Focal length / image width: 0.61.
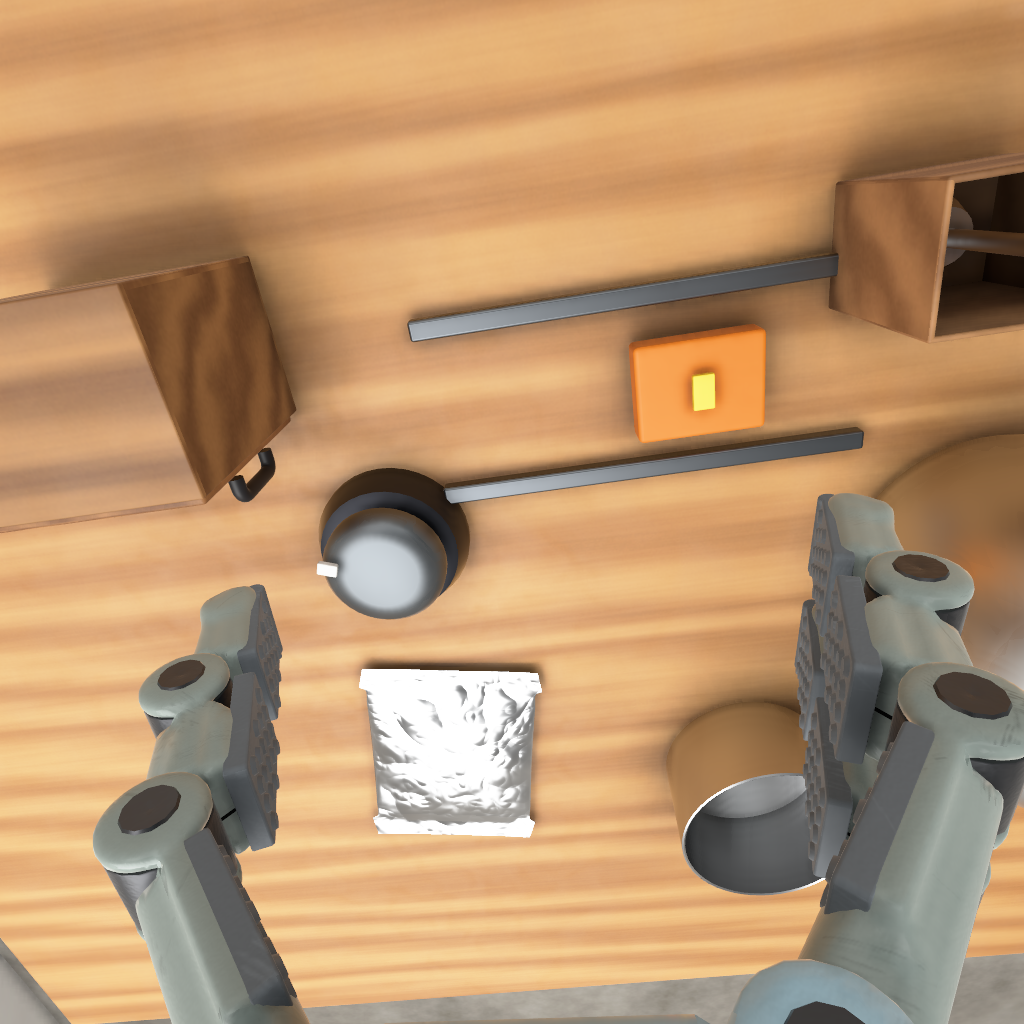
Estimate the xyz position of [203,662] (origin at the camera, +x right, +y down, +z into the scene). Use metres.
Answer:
(-0.057, 0.028, 0.118)

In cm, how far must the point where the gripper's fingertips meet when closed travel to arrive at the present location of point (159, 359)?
20.4

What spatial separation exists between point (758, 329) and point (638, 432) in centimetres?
8.3

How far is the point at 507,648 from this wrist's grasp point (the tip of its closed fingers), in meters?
0.34

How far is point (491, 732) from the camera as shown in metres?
0.49

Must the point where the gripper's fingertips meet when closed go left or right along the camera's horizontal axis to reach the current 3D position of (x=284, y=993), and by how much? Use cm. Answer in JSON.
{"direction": "left", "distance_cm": 3.0}

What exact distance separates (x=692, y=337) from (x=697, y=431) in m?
0.05

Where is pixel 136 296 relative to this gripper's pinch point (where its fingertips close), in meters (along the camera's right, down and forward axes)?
(-0.151, -0.104, 0.105)

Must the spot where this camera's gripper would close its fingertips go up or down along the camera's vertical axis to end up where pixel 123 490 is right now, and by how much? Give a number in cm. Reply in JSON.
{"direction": "up", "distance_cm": 2.9}

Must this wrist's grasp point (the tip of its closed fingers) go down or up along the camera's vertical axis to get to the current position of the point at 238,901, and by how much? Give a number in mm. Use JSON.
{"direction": "down", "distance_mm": 27}

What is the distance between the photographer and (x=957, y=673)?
0.08 m

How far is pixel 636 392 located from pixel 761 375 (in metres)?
0.07

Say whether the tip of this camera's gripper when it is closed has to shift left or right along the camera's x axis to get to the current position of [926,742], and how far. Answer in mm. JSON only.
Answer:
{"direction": "right", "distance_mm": 42}

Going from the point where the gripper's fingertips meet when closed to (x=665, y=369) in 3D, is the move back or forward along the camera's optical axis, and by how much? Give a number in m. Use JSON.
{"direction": "forward", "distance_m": 0.209}

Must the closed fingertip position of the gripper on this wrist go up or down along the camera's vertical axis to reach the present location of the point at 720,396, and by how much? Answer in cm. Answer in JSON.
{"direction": "up", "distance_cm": 8.5}

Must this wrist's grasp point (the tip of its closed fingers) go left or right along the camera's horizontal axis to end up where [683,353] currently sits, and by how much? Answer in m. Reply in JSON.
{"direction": "right", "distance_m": 0.088}

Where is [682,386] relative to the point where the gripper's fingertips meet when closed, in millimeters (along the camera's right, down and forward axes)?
(90, -90, 213)

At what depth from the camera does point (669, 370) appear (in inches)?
13.92

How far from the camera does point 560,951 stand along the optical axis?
0.64 metres

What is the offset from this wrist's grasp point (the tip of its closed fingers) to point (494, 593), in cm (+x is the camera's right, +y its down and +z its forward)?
(-1.7, 3.7, 30.8)
